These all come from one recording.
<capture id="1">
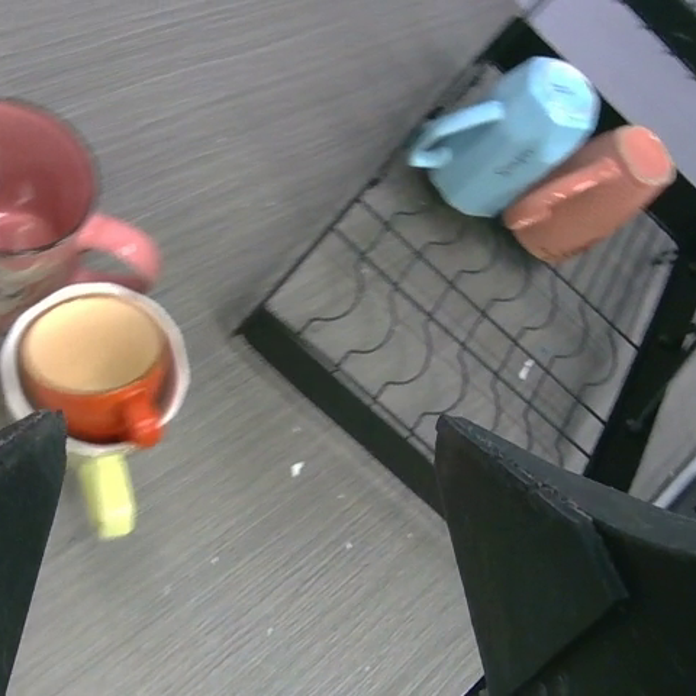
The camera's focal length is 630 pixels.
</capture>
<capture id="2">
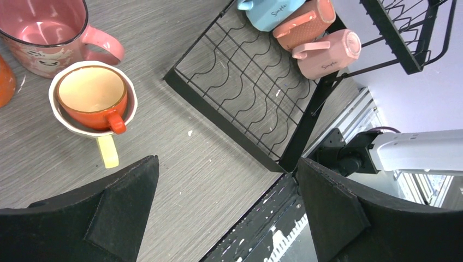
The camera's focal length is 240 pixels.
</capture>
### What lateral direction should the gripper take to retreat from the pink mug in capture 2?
left

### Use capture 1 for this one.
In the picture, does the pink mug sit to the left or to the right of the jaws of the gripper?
right

